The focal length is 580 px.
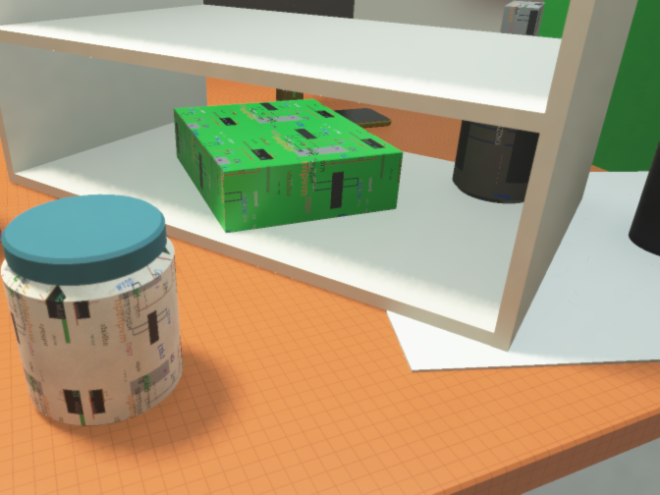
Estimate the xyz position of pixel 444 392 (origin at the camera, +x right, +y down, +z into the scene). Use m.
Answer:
(0.068, 0.086, 0.354)

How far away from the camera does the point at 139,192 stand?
56.3 centimetres

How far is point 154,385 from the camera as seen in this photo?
12.28 inches

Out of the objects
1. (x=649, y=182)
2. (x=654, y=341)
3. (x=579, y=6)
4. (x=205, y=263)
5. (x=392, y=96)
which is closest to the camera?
(x=579, y=6)

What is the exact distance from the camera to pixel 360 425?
12.77 inches

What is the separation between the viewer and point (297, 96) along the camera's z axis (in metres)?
0.901

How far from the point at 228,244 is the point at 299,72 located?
0.155 metres

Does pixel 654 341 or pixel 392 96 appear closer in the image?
pixel 392 96

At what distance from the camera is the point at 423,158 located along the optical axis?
0.696 m

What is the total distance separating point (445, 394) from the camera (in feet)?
1.156

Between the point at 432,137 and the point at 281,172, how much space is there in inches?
15.18

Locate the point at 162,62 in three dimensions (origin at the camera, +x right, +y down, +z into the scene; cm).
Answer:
(-12.7, -14.0, 43.6)

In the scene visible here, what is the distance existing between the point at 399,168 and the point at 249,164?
0.463 feet

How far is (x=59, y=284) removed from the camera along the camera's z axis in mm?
264

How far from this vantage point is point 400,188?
0.608 m

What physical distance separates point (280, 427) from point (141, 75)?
539 millimetres
